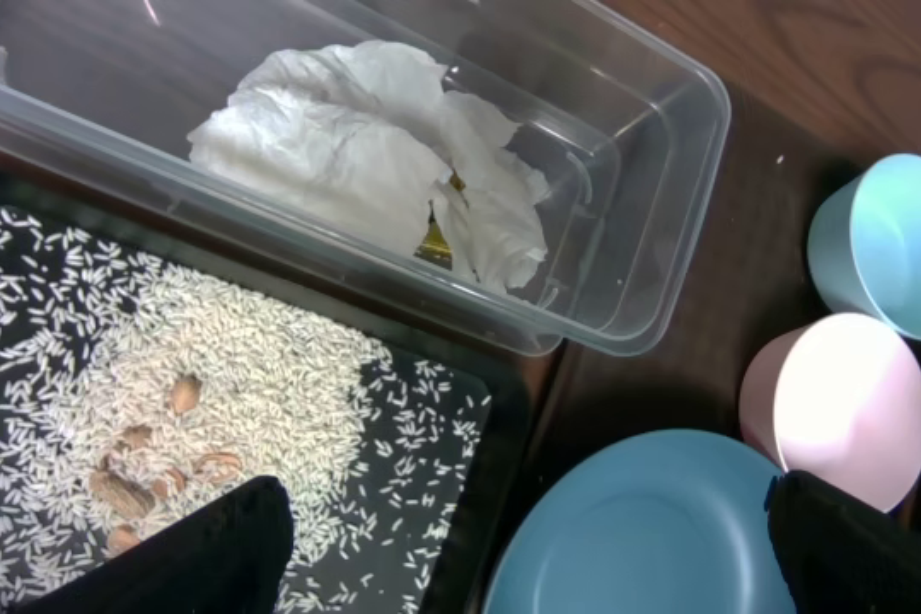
> If the gripper moves 30 in in the direction it points, is it still short of the light-blue bowl at (894, 246), or not? True or false?
false
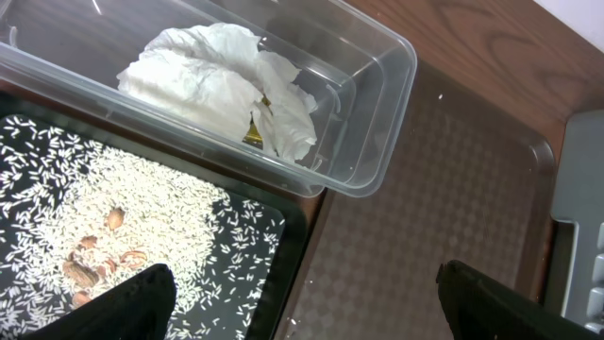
> If the gripper moves 4 in in the direction it points, is it still short of the black tray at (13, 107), or not? True or false?
true
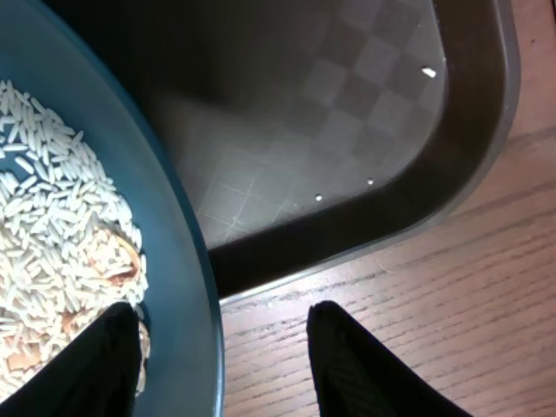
> If the gripper moves 1.9 in in the direction it points, is it still short of the black tray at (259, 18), or not? True or false?
true
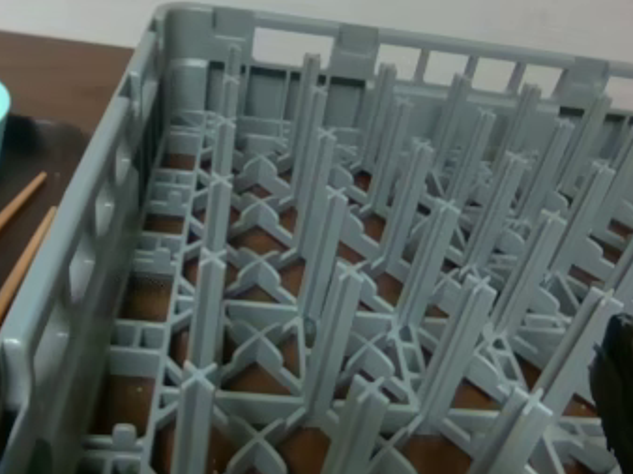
> If the gripper moves 30 in in the direction it points, is it still short of the black tray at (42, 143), or not? True or false?
false
